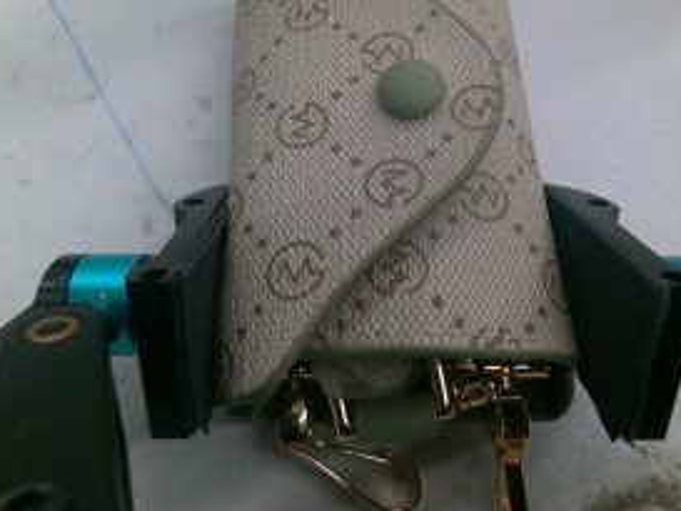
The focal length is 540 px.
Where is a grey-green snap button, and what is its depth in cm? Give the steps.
Pixel: (412, 81)
Endpoints: (377, 89), (445, 89)
Apparent size = 445 - 377 = 68 px
Physical size: about 1.0 cm
Distance = focal length * physical size / apparent size = 540 * 1.0 / 68 = 7.9 cm
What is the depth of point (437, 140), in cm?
8.4
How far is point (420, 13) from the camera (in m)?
0.09
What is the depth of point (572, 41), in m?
0.14
